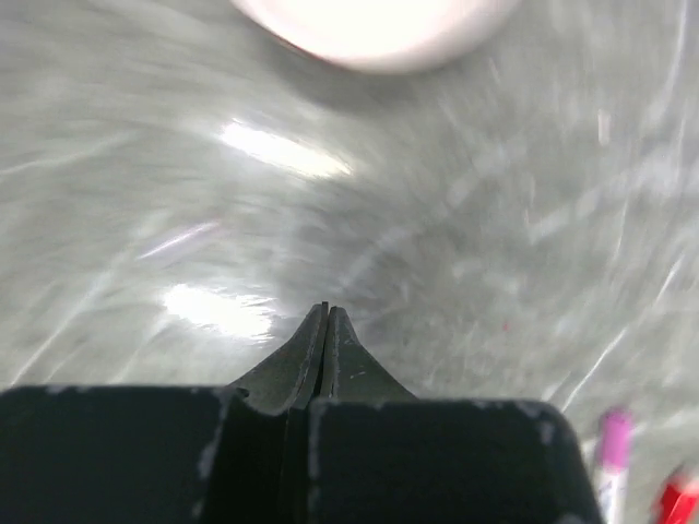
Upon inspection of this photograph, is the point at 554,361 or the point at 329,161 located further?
the point at 554,361

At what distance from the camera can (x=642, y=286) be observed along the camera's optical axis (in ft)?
0.757

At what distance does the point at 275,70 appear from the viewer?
0.201m

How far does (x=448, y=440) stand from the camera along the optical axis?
0.031m

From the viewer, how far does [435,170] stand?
0.213 m

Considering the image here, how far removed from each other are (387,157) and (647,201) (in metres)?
0.141

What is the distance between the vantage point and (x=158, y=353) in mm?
218

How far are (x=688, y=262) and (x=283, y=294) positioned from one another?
0.720ft

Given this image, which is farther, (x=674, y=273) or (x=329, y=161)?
(x=674, y=273)

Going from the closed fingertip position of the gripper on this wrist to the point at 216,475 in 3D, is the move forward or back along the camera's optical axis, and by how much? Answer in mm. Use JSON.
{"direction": "back", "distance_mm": 112}

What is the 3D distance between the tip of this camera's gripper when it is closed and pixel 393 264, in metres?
0.078

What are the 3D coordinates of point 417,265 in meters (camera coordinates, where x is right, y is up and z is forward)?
(0.036, -0.001, 0.220)

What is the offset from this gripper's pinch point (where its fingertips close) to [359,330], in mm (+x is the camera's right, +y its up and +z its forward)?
(12, -16, 74)

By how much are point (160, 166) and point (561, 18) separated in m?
0.208

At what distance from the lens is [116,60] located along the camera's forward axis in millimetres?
195

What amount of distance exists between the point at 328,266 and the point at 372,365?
0.419 feet

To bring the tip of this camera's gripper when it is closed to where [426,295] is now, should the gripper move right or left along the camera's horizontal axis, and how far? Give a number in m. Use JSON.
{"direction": "right", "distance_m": 0.047}

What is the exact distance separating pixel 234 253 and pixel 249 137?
5.7cm

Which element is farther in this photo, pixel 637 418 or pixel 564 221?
pixel 637 418

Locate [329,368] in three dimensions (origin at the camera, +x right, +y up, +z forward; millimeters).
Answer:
(-4, -22, 90)

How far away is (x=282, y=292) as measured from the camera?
0.217 metres

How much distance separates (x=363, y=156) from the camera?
210 mm

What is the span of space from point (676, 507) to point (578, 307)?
13.3 cm

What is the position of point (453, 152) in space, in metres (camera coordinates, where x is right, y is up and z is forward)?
(0.053, 0.056, 0.213)

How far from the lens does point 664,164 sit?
0.725ft
